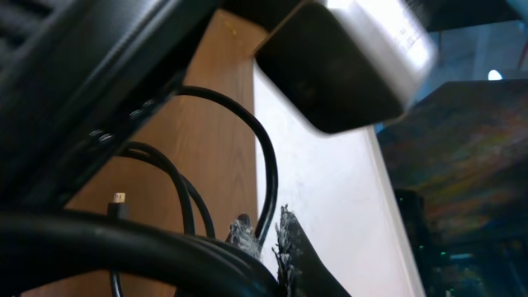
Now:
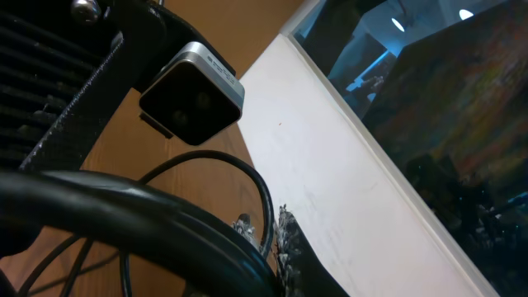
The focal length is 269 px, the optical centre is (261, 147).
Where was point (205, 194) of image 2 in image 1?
[203, 146]
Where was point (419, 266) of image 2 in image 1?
[378, 284]
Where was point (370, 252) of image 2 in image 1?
[337, 256]
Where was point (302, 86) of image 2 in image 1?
hidden
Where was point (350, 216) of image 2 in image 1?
[331, 218]
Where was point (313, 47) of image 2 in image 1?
hidden
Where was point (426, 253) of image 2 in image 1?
[389, 275]
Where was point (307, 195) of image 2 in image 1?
[296, 183]
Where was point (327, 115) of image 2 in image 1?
hidden
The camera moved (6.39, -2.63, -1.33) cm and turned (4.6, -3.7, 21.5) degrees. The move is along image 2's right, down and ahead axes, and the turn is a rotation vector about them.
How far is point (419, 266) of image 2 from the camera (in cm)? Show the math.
In image 1: (378, 284)
Lens distortion: small
Without the rotation = (378, 284) rotated by (-4.6, 3.7, -21.5) degrees = (454, 257)
Parallax in x = 454 - 419 = 35 px
Pixels from centre = 454 - 261 = 193 px
Depth = (focal length * move right - pixels from centre * move ahead) / parallax = (269 * 6.39 - 193 * (-1.33)) / 35 = (1718.91 - (-256.69)) / 35 = 1975.6 / 35 = 56.4 cm
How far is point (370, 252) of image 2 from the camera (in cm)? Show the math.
In image 1: (337, 256)
Lens distortion: small
Without the rotation = (337, 256) rotated by (-4.6, 3.7, -21.5) degrees = (400, 243)
Parallax in x = 400 - 370 = 30 px
Pixels from centre = 400 - 261 = 139 px
Depth = (focal length * move right - pixels from centre * move ahead) / parallax = (269 * 6.39 - 139 * (-1.33)) / 30 = (1718.91 - (-184.87)) / 30 = 1903.78 / 30 = 63.5 cm
